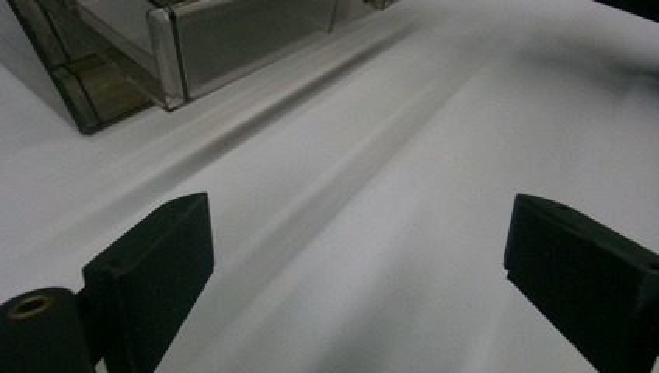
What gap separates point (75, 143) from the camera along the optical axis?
17.1cm

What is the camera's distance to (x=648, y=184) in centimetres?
21.9

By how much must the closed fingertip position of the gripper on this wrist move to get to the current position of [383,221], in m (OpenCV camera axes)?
(0.017, 0.010, 0.055)

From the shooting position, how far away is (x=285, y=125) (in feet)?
0.666

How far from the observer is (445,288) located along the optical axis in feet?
0.493

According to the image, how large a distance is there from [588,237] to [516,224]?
0.015 metres

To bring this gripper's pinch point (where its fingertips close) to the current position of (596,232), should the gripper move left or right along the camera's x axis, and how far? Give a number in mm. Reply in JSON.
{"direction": "right", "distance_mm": 44}

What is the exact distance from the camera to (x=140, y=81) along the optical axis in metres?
0.104

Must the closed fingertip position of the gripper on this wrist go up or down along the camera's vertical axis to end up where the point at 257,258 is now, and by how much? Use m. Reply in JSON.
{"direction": "down", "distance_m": 0.024}

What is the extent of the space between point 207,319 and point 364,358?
0.202ft

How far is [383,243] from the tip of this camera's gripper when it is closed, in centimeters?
5.4

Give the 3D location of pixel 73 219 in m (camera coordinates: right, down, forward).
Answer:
(-0.111, 0.014, 0.145)

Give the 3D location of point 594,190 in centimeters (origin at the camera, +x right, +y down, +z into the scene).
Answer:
(16.4, 0.2, 20.7)

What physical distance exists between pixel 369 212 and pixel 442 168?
0.059 m

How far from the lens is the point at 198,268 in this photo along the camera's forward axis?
0.083 metres

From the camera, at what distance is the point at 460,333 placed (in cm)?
13.9

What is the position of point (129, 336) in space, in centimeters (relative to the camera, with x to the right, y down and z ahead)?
(-3.7, 2.8, 6.2)

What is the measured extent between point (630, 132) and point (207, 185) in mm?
305

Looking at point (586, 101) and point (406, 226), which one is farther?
point (586, 101)

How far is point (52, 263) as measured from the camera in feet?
0.435

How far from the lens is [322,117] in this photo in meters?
0.212

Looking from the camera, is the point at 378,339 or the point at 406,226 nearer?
the point at 378,339

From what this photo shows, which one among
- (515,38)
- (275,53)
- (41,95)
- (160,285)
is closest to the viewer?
(160,285)

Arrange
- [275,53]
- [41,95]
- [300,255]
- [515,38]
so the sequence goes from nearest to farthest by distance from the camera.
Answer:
[275,53] < [300,255] < [41,95] < [515,38]

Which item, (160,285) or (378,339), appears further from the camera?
(378,339)

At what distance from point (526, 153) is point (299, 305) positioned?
17.8 cm

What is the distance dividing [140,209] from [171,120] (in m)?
0.061
